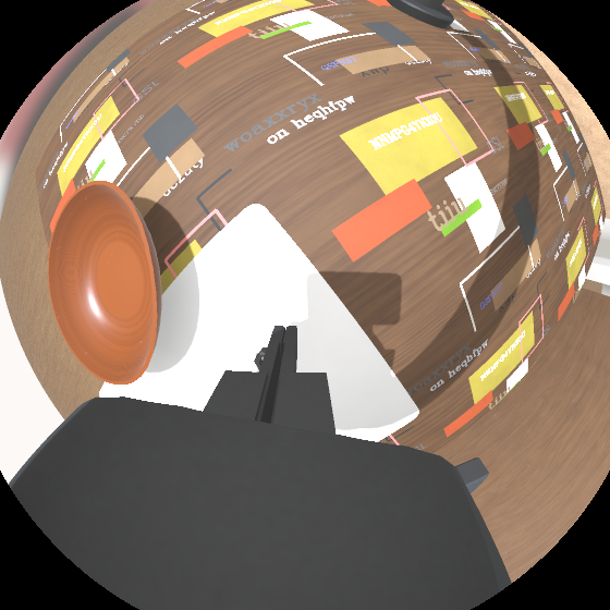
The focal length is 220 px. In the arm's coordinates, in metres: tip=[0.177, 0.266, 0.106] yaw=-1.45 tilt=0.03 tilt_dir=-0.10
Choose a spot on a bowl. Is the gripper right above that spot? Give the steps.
Bowl: pixel (106, 282)
Going straight down, the gripper lands at: (289, 320)
Gap right in the picture: about -0.164 m
Gap up in the picture: about 0.033 m
Picture right, in the arm's axes = (cos(yaw), sin(yaw)) = (cos(-1.45), sin(-1.45)) = (0.121, -0.993)
Picture up, in the arm's axes = (-sin(yaw), cos(yaw)) = (0.993, 0.121)
Move = gap right * picture right + gap up * picture up = -0.164 * (0.121, -0.993) + 0.033 * (0.993, 0.121) = (0.013, 0.167) m
Goal = tip + move = (0.177, 0.266) + (0.013, 0.167) = (0.190, 0.433) m
Length of the move = sqrt(0.013^2 + 0.167^2) = 0.168 m
Lined up (within 0.02 m)? 0.168 >= 0.02, so no
